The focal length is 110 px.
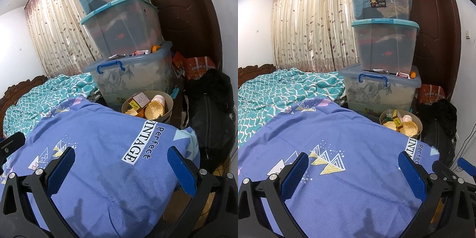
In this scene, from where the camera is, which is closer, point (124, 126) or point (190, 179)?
point (190, 179)

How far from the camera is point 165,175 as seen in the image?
202 mm

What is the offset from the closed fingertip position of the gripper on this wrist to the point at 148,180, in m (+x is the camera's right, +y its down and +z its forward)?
(0.058, 0.093, 0.077)

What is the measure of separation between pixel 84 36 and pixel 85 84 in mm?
764

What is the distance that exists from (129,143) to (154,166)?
99 millimetres

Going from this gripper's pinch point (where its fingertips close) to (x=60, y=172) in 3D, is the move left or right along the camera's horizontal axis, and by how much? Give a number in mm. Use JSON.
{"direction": "left", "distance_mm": 51}

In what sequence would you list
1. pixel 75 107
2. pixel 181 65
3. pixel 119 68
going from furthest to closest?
pixel 181 65, pixel 75 107, pixel 119 68

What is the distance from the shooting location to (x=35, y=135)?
52.1 cm

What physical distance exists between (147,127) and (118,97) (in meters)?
0.374

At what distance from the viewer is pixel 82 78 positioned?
0.934m

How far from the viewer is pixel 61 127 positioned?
1.665 ft

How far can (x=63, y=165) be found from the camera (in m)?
0.083

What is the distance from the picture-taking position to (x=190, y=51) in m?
0.867

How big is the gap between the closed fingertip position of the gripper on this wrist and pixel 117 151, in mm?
170

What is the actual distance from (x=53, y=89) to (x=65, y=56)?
21.37 inches

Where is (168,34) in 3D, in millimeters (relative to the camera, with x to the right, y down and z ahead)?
(528, -909, 876)

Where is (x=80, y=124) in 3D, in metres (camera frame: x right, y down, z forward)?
(-0.165, 0.025, 0.461)

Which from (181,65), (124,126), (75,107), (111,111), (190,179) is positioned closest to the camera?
(190,179)

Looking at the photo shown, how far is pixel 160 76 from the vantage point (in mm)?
478

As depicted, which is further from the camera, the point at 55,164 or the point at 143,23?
the point at 143,23

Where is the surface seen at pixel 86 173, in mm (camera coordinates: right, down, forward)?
(-85, 142, 263)

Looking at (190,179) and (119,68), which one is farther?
(119,68)

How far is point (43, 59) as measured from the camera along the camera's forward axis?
1759 millimetres

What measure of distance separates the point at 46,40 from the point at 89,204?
91.64 inches

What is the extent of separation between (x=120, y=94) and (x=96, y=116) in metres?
0.232

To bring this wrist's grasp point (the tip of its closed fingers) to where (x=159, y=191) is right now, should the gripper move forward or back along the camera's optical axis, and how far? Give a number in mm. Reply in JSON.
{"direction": "forward", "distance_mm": 52}

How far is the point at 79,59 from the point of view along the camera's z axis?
1.398 m
